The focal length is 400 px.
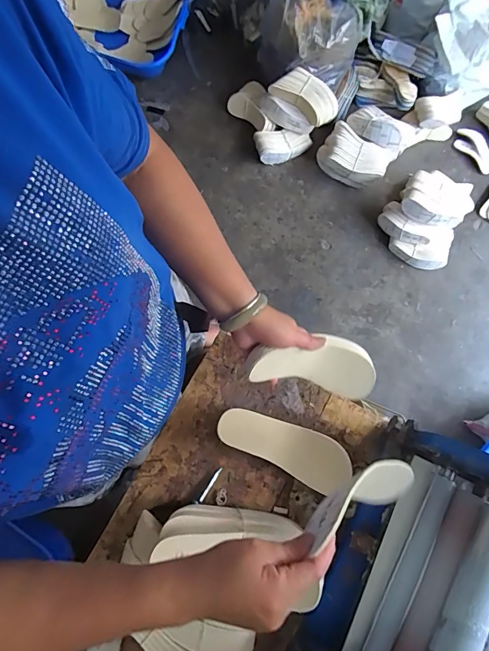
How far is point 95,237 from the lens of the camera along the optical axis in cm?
23.6

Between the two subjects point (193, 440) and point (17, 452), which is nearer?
point (17, 452)

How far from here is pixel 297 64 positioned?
1448 mm

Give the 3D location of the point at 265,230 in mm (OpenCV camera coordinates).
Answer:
(83, -370, 1567)

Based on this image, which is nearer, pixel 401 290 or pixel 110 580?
pixel 110 580

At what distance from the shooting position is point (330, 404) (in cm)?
73.0

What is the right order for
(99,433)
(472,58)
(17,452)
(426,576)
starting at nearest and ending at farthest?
1. (17,452)
2. (99,433)
3. (426,576)
4. (472,58)

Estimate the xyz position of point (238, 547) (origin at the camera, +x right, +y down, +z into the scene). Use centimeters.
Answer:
(-0.5, 19.0, 34.4)

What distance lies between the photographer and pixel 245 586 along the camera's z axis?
32.3 cm

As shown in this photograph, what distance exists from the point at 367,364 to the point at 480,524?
0.248 meters

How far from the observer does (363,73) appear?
65.87 inches

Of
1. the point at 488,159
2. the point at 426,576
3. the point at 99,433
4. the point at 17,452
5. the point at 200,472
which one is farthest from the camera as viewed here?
the point at 488,159

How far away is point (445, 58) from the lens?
1558 millimetres

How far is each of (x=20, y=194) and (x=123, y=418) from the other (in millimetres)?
214

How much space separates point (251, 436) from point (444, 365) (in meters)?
1.074

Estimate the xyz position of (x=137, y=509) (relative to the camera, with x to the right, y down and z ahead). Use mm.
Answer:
(-178, 306, 669)

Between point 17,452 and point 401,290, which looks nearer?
point 17,452

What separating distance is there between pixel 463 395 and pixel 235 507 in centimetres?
110.9

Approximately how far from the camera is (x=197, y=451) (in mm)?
699

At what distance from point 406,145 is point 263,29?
76.6cm

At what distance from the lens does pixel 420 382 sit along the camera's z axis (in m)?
1.468

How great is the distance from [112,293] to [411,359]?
1419 millimetres

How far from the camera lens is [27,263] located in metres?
0.213
